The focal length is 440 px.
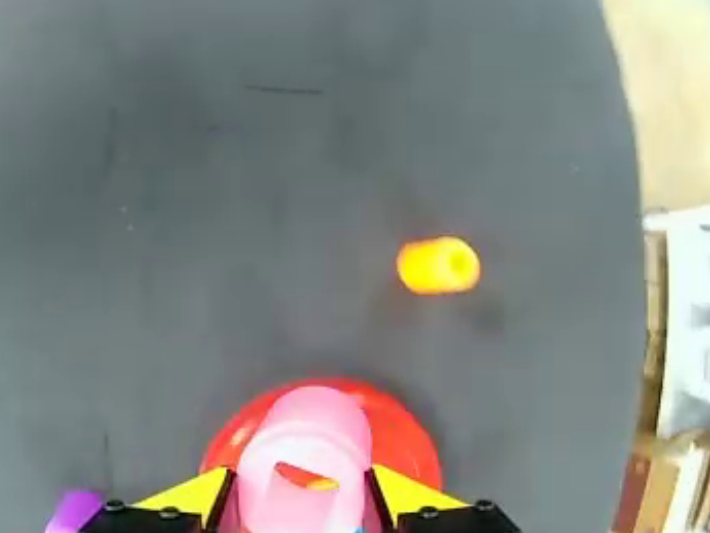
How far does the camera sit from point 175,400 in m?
0.251

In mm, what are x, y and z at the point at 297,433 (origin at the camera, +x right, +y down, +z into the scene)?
(-16, 48, 120)

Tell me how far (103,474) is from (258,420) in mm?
118

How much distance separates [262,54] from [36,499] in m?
0.361

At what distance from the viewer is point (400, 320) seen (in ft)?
0.972

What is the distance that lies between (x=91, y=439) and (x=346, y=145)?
0.265 meters

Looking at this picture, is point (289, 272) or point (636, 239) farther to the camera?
point (636, 239)

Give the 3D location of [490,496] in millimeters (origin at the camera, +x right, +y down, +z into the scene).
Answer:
(116, 185, 310)

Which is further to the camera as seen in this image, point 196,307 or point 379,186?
point 379,186

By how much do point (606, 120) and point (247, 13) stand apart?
342 mm

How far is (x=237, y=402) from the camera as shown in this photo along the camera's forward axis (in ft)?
0.859

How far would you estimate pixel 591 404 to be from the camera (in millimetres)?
344

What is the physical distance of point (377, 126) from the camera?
0.987 feet

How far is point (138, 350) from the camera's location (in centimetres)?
24.7

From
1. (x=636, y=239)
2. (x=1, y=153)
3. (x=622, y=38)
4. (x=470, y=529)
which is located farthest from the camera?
(x=622, y=38)

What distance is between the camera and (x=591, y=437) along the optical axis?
0.343 metres

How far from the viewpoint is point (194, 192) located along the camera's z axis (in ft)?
0.863

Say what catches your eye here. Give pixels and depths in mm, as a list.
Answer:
- pink cylinder (305,453): 115 mm
